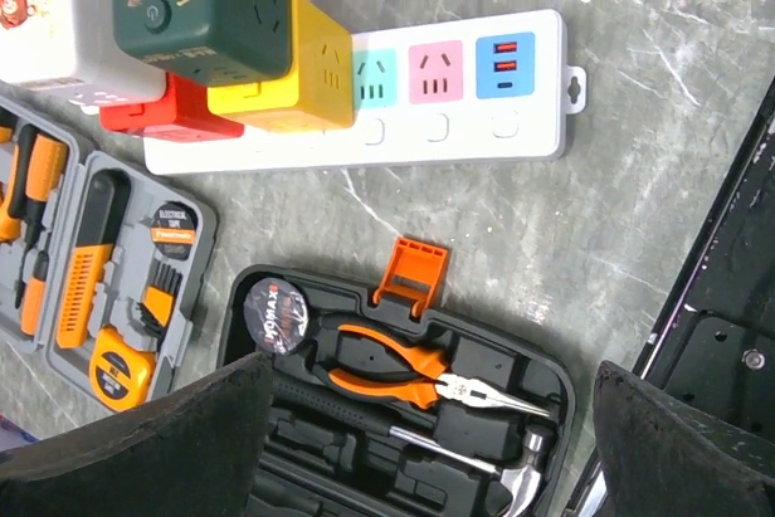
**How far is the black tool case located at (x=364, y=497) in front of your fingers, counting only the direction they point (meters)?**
Approx. 0.054 meters.

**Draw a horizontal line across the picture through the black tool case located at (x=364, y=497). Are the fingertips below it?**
No.

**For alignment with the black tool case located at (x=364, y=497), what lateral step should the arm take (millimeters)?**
Estimate: 57 millimeters to the left.

